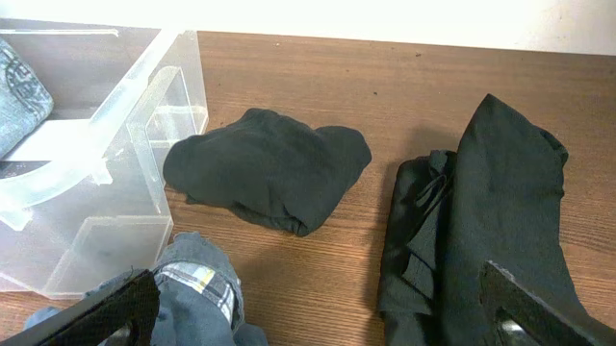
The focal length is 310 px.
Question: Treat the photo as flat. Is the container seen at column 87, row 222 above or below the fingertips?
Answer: above

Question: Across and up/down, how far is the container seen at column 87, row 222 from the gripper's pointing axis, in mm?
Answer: left: 124 millimeters, down: 28 millimeters

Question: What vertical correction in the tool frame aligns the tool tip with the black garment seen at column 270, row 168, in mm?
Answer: down: 38 millimeters

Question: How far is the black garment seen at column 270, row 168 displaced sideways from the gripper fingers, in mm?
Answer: left: 31 millimeters

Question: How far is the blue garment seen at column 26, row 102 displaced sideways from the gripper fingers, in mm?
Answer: left: 316 millimeters

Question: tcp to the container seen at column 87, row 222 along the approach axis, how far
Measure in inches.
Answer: 2.9 inches

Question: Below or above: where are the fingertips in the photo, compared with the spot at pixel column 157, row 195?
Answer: below

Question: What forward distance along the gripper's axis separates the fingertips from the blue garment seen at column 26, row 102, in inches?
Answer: 10.8 inches

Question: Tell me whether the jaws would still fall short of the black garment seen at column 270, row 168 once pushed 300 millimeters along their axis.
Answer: no

